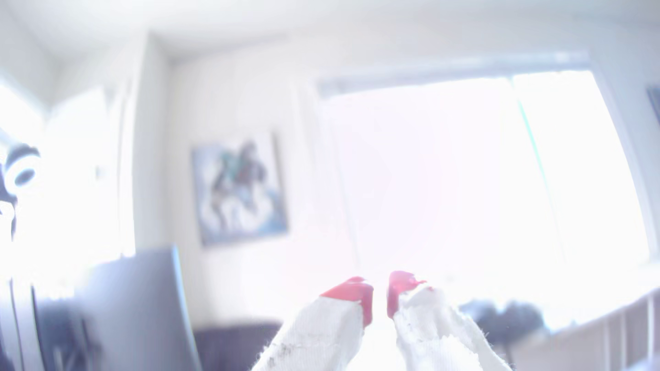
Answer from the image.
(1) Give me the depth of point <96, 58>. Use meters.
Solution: 1.61
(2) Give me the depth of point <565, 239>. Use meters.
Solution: 1.61
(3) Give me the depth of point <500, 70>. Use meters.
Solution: 1.85
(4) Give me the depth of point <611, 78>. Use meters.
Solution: 1.83
